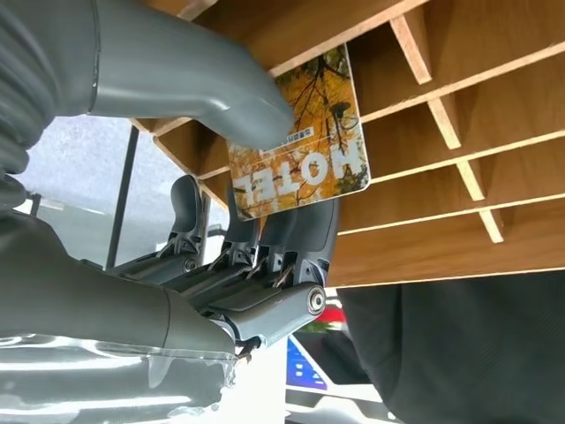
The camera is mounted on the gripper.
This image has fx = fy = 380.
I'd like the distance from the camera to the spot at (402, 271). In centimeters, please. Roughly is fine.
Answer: 16 cm.
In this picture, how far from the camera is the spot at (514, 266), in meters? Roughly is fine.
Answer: 0.13 m.
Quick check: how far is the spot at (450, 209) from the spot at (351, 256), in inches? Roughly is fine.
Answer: 2 in.
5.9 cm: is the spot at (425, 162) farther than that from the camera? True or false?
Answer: True.
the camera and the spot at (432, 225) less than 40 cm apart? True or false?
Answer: True.
